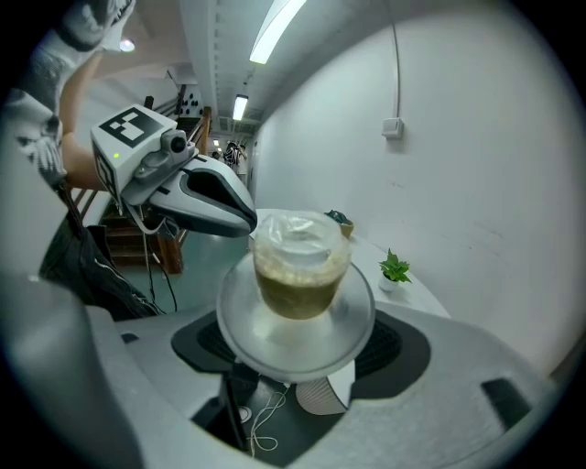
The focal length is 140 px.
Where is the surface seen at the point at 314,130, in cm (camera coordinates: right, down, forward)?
(18.0, -90.5, 107.5)

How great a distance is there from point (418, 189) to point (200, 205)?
0.72 m

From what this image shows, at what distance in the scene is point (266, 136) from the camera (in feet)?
7.93

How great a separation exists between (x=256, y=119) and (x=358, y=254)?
13.767 ft

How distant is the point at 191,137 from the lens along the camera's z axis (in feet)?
5.21

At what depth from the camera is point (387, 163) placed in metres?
0.57

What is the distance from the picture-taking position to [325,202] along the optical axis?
3.331ft

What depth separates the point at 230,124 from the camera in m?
3.18

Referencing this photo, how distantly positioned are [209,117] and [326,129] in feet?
9.35

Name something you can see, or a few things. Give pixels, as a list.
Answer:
- small container (296, 270)

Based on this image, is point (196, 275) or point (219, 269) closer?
point (196, 275)

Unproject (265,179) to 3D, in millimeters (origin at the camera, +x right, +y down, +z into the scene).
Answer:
(-519, -946, 2395)

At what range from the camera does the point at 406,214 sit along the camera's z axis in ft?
1.69

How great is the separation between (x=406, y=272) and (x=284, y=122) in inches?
86.10

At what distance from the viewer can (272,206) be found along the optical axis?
2.09 meters

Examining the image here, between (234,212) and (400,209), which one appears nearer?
(234,212)

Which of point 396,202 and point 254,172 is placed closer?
point 396,202

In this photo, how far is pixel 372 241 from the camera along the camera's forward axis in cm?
68.2
